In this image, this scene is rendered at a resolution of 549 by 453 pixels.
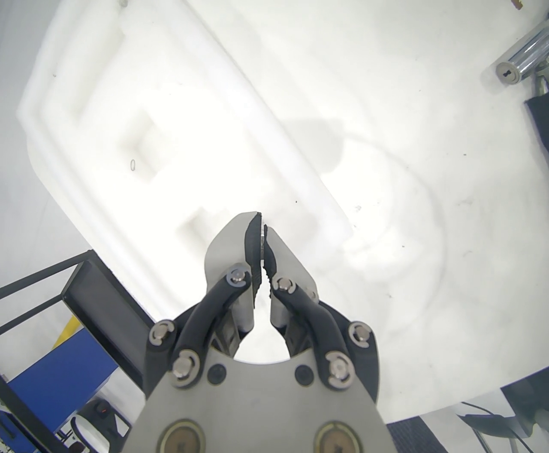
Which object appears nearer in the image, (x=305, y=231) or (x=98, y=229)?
(x=305, y=231)

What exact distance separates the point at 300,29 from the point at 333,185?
11.7 centimetres

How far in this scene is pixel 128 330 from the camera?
2.205ft

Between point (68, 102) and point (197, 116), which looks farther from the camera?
point (68, 102)

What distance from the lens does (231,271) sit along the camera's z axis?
0.298 ft

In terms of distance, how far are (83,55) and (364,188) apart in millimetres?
258

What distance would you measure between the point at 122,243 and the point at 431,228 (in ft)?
0.906

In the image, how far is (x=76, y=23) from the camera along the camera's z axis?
0.477 feet

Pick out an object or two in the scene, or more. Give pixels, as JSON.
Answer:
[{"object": "key", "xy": [262, 240]}]

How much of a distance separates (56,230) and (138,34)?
156.6 cm

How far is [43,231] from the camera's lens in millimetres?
1228

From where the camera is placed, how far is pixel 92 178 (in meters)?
0.190

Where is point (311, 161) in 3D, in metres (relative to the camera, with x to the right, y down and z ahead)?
(0.040, -0.056, 0.167)

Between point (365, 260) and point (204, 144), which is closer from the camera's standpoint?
point (204, 144)

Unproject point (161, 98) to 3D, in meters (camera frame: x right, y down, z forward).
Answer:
(-0.076, -0.098, 0.149)

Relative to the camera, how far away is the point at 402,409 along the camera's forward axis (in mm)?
215

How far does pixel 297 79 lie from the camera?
15.2 cm

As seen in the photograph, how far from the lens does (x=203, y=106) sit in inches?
5.65
